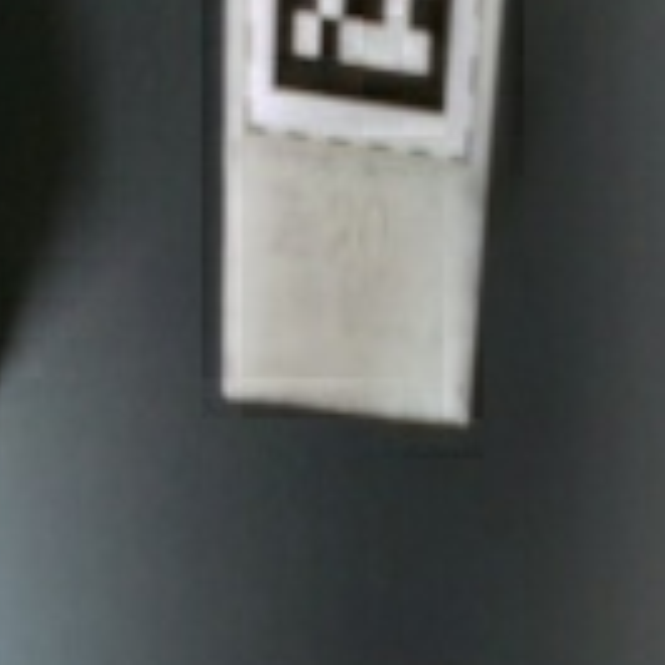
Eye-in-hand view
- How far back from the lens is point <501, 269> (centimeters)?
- about 12.6 centimeters
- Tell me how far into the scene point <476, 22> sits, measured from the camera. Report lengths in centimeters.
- about 9.0 centimeters
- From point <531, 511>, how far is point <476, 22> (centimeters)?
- about 6.0 centimeters
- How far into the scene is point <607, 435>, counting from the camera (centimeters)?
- about 13.1 centimeters
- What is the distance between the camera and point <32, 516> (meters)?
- about 0.134 meters
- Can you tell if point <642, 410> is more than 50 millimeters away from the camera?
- yes
